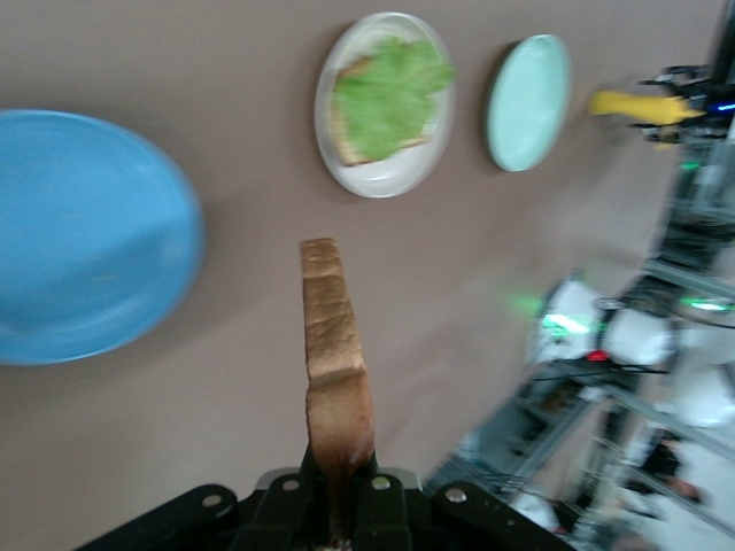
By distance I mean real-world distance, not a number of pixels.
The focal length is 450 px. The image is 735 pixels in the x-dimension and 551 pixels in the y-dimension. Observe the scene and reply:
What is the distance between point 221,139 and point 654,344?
99.0 centimetres

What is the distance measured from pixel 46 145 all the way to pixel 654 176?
57.43 inches

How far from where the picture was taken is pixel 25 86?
1.018 feet

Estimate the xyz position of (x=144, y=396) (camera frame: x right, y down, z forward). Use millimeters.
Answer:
(-235, 120, 458)

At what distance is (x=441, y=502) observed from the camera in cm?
10.7

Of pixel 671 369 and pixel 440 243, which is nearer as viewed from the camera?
pixel 440 243

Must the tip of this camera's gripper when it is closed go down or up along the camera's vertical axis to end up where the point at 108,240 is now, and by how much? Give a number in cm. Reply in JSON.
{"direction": "up", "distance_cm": 9.6}

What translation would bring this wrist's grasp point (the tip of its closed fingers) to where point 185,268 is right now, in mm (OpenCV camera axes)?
(-164, -74, 252)

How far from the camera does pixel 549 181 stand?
87.5 cm

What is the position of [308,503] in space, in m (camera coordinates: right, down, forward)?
(-0.016, 0.056, 0.110)

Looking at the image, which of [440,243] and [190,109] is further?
[440,243]

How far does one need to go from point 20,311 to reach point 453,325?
645 mm

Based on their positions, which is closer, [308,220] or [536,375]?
[308,220]

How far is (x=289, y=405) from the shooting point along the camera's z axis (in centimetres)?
61.2

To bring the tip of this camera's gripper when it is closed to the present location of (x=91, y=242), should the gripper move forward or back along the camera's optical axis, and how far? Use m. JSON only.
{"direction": "forward", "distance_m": 0.203}

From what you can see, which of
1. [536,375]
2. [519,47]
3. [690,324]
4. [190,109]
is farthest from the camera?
[536,375]

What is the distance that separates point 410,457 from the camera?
906 millimetres

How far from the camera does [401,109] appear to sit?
502 millimetres

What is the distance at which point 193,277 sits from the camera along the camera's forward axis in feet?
1.466

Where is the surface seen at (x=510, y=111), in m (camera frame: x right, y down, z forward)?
(0.218, -0.264, 0.693)

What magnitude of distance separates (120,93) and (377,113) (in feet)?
0.815

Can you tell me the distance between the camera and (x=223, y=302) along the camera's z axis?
1.580ft

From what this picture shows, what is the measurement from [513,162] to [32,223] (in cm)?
64.7

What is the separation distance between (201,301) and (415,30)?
38.6 cm

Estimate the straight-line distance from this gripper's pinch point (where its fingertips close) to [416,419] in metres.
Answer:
0.734

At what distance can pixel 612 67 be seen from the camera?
34.45 inches

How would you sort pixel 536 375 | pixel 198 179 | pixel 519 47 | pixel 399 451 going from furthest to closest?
pixel 536 375 > pixel 399 451 > pixel 519 47 > pixel 198 179
